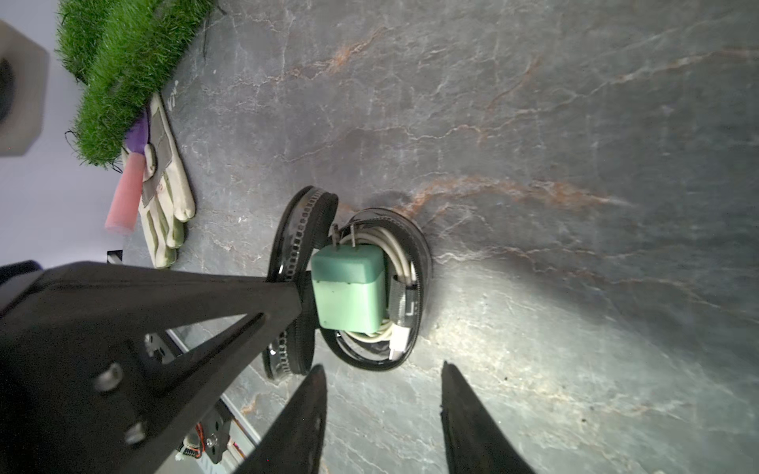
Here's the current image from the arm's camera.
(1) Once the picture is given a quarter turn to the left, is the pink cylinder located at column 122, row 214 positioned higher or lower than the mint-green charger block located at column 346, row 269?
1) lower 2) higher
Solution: 1
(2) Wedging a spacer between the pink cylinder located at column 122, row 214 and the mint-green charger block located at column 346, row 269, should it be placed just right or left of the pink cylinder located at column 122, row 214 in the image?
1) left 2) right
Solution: 2
